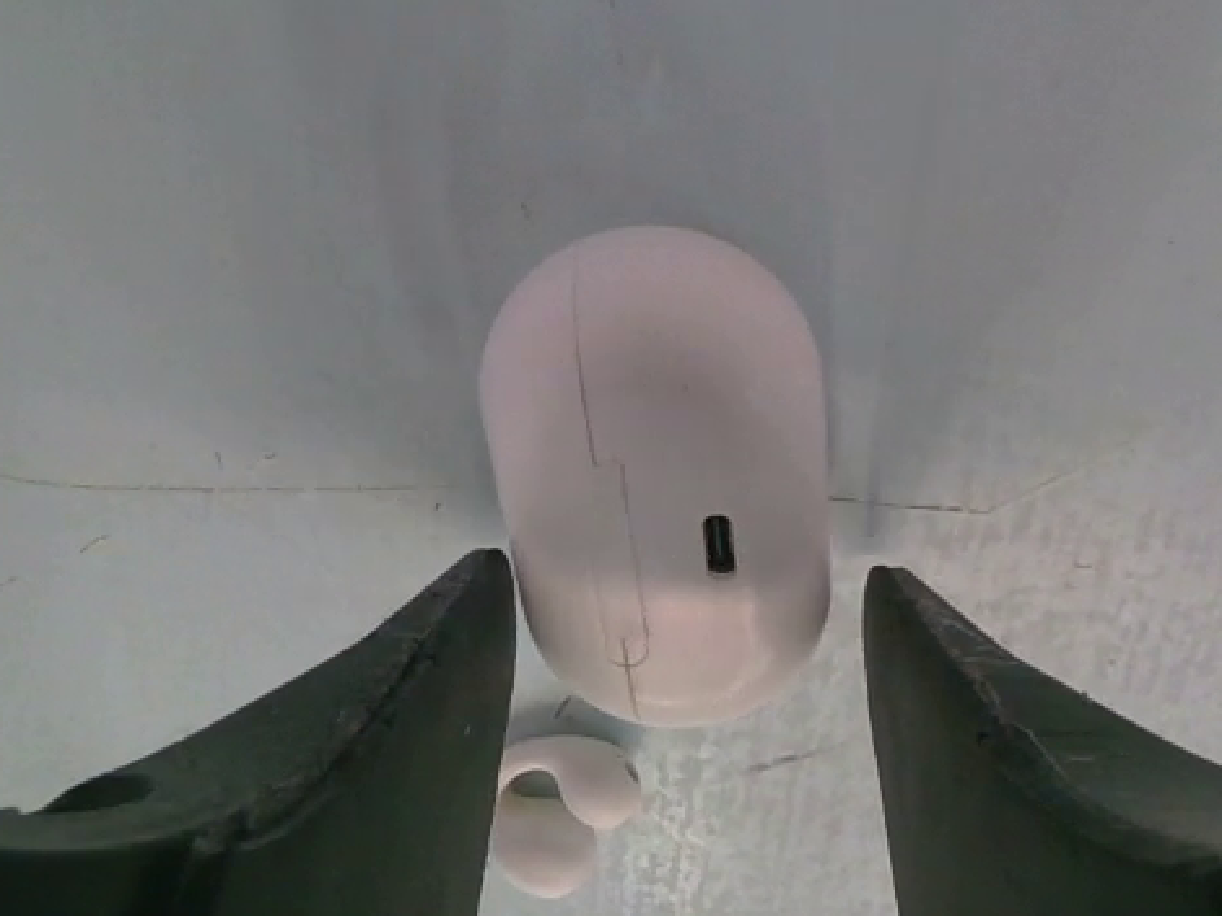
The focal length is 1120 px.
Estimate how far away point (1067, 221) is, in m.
0.134
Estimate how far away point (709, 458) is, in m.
0.131
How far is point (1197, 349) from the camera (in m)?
0.142
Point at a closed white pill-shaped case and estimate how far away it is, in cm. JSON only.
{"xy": [652, 465], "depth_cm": 13.1}
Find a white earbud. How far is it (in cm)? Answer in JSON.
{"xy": [564, 803], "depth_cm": 17.3}
